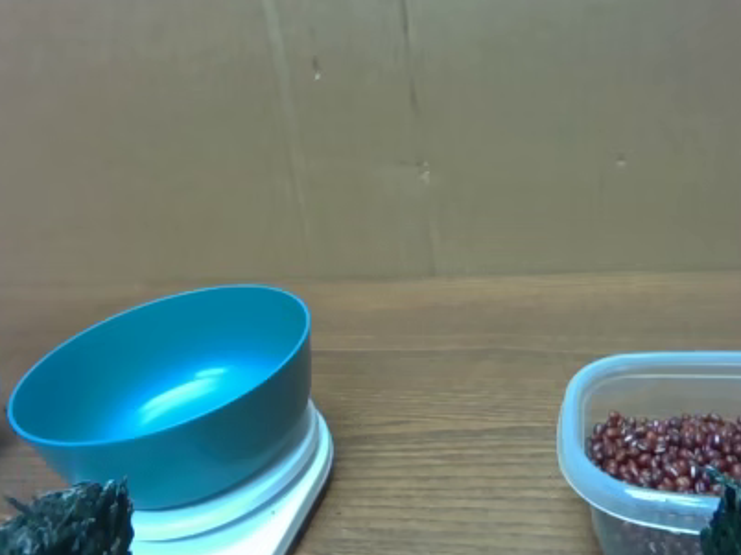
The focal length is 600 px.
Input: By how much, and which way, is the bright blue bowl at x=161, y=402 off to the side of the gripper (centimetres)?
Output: 18.1 centimetres left
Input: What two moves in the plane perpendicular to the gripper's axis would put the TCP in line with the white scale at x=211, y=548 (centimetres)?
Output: 11.3 centimetres left; 18.0 centimetres down
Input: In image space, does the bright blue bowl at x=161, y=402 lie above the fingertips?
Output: Yes
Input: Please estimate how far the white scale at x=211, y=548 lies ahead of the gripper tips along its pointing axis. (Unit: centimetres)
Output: Around 15.7 centimetres
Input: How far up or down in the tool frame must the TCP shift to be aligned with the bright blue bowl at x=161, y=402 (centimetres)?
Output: 16.4 centimetres down
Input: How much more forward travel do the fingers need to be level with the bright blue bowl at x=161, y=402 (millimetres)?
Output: Around 267 millimetres
